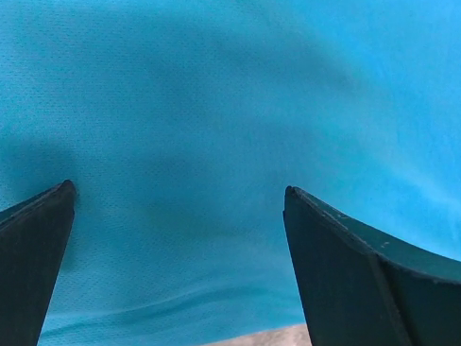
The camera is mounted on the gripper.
Distance from the jaw tips to the teal cloth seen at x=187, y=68 along the approach axis, in centimeters?
3.8
